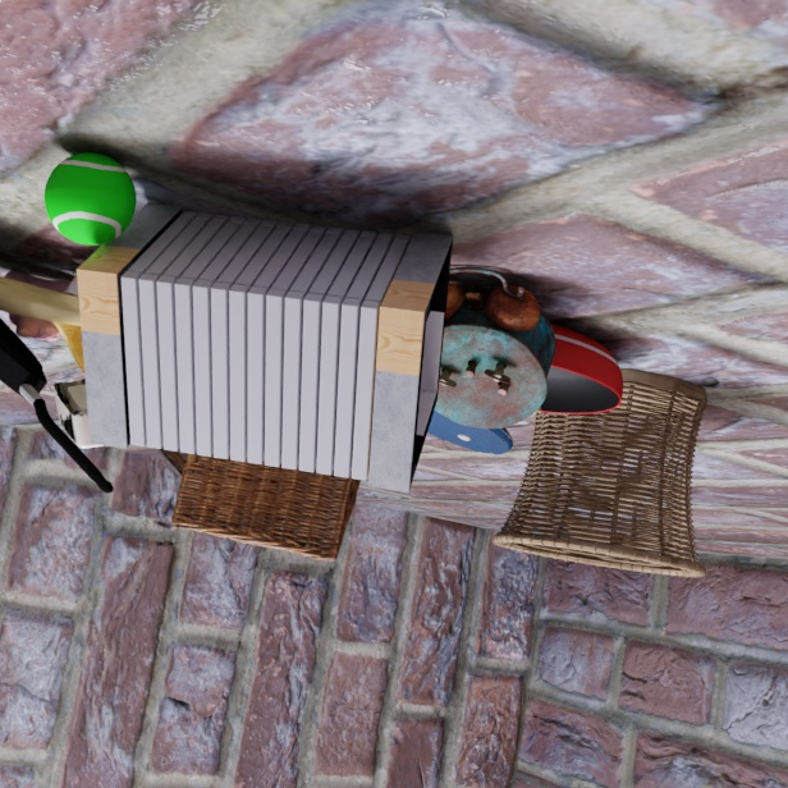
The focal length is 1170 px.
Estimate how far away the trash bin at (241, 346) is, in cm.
89.0
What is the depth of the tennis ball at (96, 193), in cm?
84.4
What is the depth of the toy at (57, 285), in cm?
124.3
